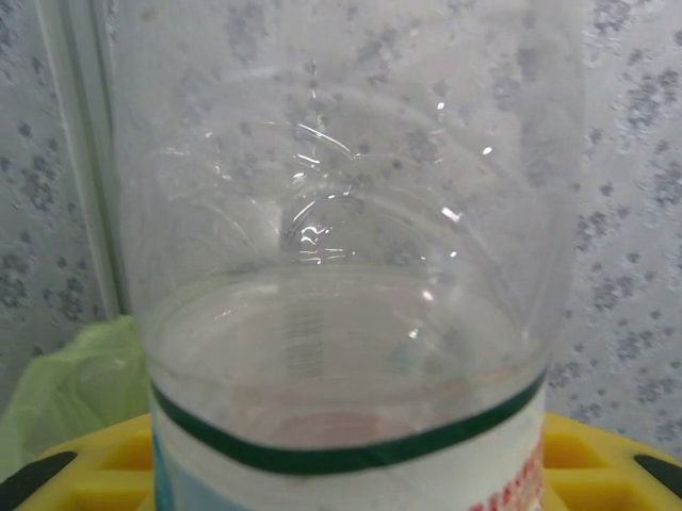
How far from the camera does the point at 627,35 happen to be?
32.8 centimetres

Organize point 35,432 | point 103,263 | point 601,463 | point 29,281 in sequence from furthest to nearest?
point 103,263 → point 29,281 → point 35,432 → point 601,463

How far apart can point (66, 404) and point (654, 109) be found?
0.507 meters

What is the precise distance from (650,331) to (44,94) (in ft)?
2.134

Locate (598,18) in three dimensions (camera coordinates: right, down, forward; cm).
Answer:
(19.8, -18.7, 32.5)

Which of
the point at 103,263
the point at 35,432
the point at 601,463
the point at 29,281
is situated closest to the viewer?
the point at 601,463

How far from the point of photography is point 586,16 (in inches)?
12.80

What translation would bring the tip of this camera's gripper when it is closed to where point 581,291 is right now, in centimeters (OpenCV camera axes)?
(25.5, 0.3, 36.0)

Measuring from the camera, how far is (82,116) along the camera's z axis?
0.377 metres

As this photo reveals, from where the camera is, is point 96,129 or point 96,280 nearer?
point 96,129

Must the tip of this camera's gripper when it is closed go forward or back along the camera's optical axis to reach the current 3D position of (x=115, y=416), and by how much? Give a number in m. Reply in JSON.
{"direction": "forward", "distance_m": 0.235}

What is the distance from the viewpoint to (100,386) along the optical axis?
305 mm

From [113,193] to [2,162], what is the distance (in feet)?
0.367

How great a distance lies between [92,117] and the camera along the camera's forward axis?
1.255ft

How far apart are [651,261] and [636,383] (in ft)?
0.599

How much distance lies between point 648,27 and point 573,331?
31.2 centimetres

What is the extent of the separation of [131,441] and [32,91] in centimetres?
37.9

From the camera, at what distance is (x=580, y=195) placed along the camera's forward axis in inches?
15.67

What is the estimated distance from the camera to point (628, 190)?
391 millimetres

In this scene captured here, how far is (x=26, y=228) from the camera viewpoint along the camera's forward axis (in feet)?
1.150

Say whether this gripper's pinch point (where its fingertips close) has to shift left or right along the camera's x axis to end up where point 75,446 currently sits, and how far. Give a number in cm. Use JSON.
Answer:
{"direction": "left", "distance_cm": 4.5}

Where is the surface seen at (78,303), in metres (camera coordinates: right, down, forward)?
(-0.283, 0.051, 0.438)

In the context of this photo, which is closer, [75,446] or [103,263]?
[75,446]

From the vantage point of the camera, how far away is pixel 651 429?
0.552 metres

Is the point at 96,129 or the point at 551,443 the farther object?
the point at 96,129

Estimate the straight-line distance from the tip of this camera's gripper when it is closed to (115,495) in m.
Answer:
0.048

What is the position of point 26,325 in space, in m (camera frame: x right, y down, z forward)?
(-0.286, 0.062, 0.370)
